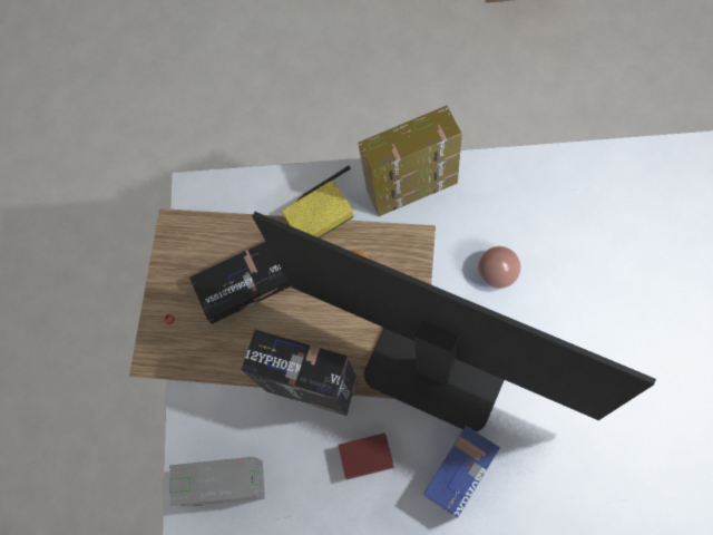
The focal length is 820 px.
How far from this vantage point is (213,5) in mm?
2499

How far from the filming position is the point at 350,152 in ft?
7.580

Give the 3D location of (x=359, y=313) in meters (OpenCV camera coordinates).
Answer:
(0.004, 0.072, 1.283)

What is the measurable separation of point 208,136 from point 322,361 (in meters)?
1.326

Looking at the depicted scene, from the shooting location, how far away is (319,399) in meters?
1.266

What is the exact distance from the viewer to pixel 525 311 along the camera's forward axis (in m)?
1.408

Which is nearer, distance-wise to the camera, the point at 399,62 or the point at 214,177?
the point at 214,177

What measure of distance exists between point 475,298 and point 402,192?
222 millimetres

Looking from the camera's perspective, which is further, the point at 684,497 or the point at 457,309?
the point at 684,497

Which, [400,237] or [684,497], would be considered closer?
[684,497]

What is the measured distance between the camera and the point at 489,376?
53.82 inches

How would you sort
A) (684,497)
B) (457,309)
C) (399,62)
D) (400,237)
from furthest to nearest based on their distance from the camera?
(399,62)
(400,237)
(684,497)
(457,309)

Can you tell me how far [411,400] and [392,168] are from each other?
0.384 metres

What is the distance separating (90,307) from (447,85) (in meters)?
1.171

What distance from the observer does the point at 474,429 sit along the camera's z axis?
1.343m

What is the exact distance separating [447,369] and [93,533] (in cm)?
124.6

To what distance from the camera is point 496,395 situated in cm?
135.7

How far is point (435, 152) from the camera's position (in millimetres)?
1325

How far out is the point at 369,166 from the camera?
1298 millimetres

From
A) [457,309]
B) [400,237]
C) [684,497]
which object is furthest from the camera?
[400,237]

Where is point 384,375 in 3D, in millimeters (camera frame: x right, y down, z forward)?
(48, 181, 1382)

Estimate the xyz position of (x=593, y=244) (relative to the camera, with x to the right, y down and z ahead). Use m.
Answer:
(0.413, -0.040, 1.434)

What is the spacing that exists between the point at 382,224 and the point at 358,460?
42.0 cm
